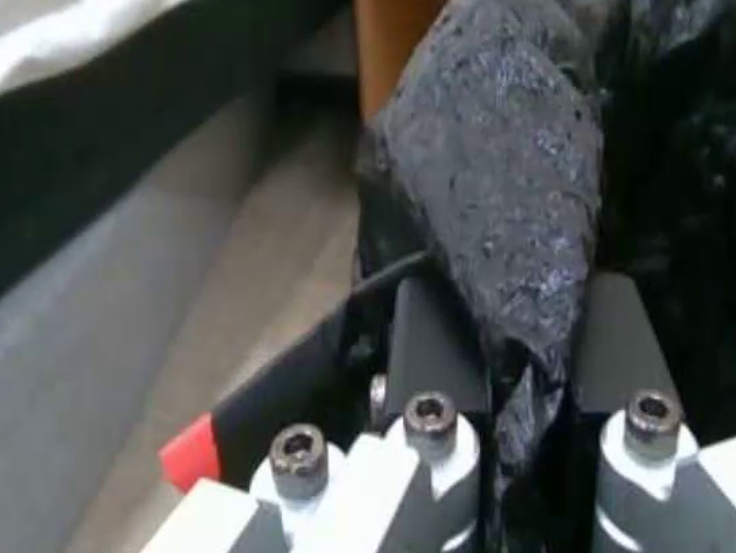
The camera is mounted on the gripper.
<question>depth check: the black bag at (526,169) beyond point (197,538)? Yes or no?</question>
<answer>yes</answer>
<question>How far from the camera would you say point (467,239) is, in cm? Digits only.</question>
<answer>10.7</answer>
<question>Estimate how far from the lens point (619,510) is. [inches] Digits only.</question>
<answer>3.5</answer>
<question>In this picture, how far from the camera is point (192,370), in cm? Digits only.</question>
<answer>76.0</answer>
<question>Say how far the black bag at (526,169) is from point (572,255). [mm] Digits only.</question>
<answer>15</answer>
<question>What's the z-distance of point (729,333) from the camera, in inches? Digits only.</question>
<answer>7.5</answer>
